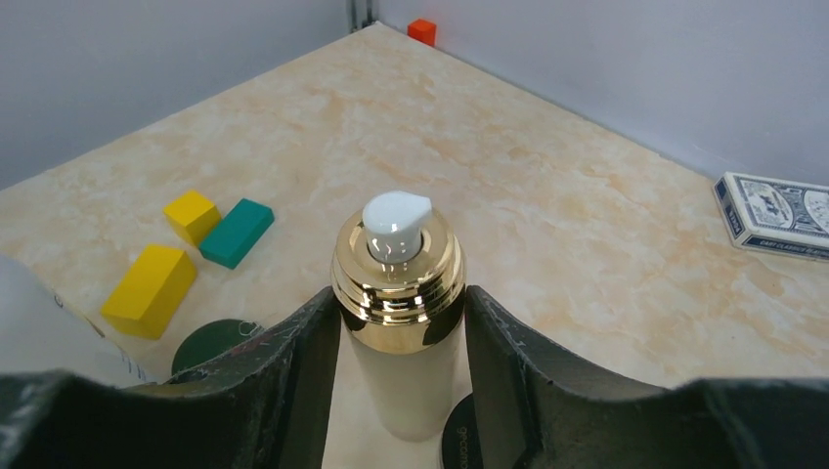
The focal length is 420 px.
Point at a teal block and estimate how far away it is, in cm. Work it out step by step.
Position in the image: (226, 246)
Edge pixels: (213, 261), (260, 204)
Size in pixels = √((260 − 213)² + (261 − 204)²) = 74 px
Real size ≈ 5.1 cm
Distance = focal length × real size / size in pixels = 420 × 5.1 / 74 = 28.9 cm
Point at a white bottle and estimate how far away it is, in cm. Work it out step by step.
Position in the image: (398, 268)
Edge pixels: (350, 333), (463, 298)
Size in pixels = √((463 − 350)² + (333 − 298)²) = 118 px
Real size ≈ 3.7 cm
Distance = focal length × real size / size in pixels = 420 × 3.7 / 118 = 13.2 cm
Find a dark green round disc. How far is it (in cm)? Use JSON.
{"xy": [226, 332], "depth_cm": 24.5}
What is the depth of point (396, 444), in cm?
21.9
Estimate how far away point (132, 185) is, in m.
0.326
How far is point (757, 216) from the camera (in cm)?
31.0
